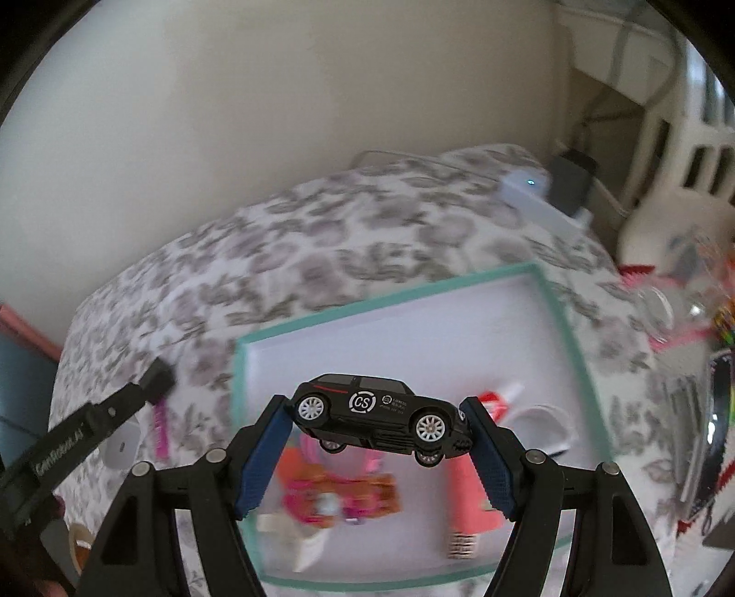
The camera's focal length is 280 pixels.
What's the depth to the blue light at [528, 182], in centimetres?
26.4 cm

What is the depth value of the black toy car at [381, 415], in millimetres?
93 mm

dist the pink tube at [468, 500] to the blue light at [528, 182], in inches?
12.8 in

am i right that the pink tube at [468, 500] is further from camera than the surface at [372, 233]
No

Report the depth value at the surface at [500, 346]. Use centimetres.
21.9 cm

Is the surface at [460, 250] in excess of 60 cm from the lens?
No

